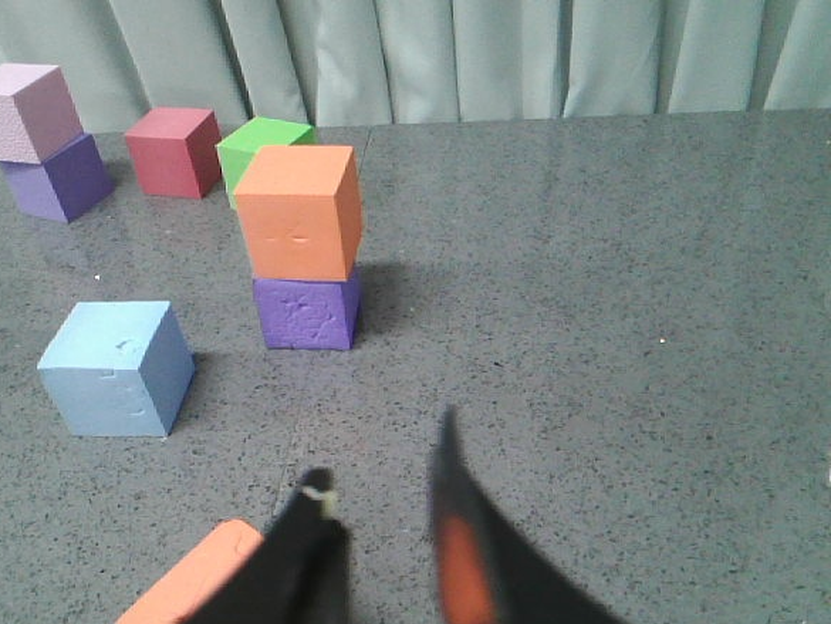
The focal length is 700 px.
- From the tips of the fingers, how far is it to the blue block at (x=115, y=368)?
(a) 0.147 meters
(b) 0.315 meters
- b
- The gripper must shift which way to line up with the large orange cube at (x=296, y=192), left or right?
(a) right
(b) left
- b
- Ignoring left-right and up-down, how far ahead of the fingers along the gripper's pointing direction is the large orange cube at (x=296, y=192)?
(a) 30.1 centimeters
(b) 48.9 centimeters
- a
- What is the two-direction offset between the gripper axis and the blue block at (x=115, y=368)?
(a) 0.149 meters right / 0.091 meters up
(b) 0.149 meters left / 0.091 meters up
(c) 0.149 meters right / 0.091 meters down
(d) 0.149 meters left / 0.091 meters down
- d
